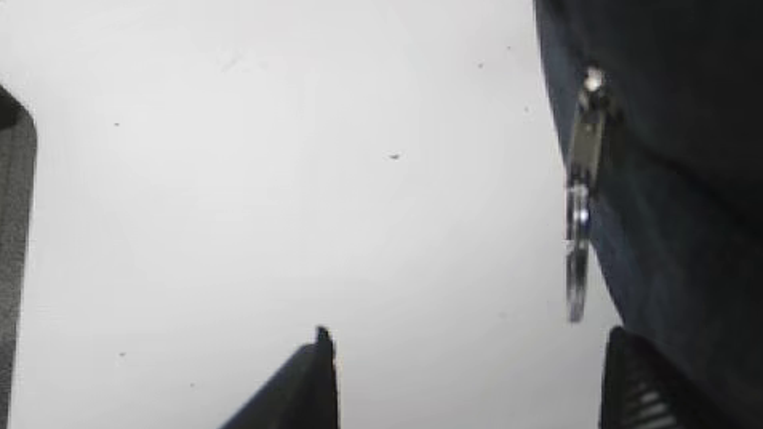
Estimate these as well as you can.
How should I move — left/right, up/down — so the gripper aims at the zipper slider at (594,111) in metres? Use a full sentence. Relative to where the gripper currently aims, the zipper slider at (594,111) lies 0.019 m right and 0.041 m up.
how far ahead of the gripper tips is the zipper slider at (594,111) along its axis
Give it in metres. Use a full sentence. Only counting the approach direction, the zipper slider at (594,111) is forward of the fingertip plane by 0.010 m.
